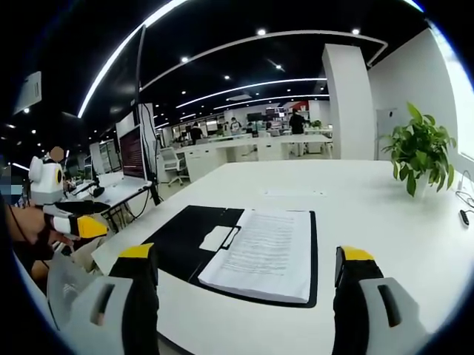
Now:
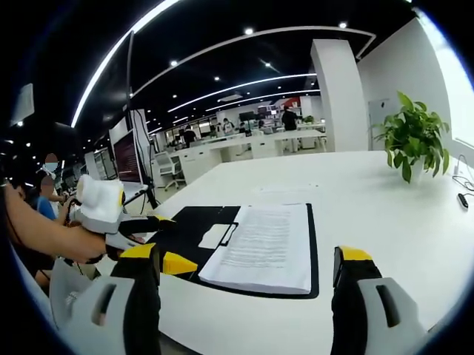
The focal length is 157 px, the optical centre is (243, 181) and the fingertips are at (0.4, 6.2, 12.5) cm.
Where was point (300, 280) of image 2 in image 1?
[299, 289]
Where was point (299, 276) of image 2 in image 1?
[299, 284]
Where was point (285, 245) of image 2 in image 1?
[287, 252]
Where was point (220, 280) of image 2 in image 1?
[219, 284]
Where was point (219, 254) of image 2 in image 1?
[220, 257]
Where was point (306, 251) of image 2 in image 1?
[307, 259]
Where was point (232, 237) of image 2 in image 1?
[234, 240]
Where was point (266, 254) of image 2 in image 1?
[267, 260]
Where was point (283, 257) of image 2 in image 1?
[284, 264]
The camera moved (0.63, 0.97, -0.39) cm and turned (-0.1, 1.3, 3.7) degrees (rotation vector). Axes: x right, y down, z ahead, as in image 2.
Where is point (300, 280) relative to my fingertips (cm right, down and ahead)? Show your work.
Same point in image 1: (299, 289)
Lens distortion: too large to triangulate
Depth by eye ≈ 21.3 cm
Right of the camera ≈ 9.7 cm
Down from the camera ≈ 16.9 cm
Offset = (right, down, depth) − fingertips = (9.7, 16.9, 21.3) − (0.4, 6.2, 12.5) = (9.3, 10.7, 8.8) cm
Would the fingertips close on that exact spot? no
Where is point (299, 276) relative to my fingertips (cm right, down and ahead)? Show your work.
Same point in image 1: (299, 284)
Lens distortion: too large to triangulate
Depth by eye ≈ 22.4 cm
Right of the camera ≈ 9.8 cm
Down from the camera ≈ 16.6 cm
Offset = (right, down, depth) − fingertips = (9.8, 16.6, 22.4) − (0.4, 6.2, 12.5) = (9.4, 10.4, 9.9) cm
Would the fingertips close on that exact spot? no
